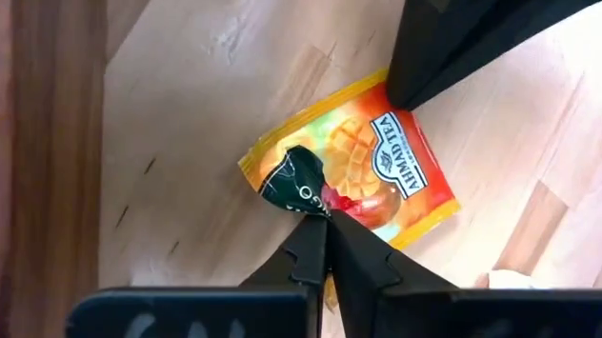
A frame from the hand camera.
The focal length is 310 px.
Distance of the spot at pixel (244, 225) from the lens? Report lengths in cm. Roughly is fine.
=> 11 cm
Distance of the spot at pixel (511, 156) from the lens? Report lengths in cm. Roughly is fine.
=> 15 cm
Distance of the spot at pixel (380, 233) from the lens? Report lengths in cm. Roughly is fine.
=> 11 cm
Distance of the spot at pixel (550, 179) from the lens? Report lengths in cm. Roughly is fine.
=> 16 cm
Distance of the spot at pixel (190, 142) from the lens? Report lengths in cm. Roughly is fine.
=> 10 cm
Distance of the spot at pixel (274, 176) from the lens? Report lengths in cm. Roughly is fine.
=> 10 cm
